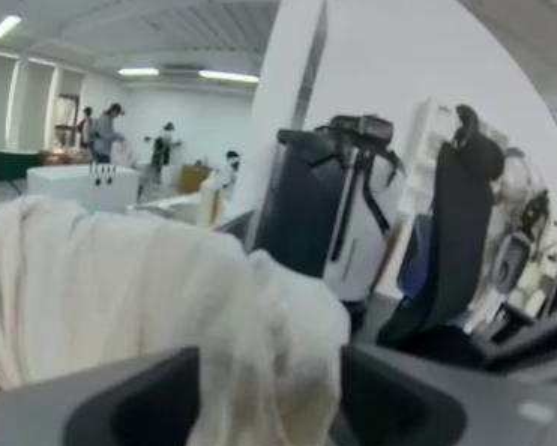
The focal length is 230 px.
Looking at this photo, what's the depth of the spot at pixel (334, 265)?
112.5 cm
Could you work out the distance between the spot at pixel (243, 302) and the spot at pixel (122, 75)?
691.2 cm
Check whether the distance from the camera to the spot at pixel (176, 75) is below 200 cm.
no
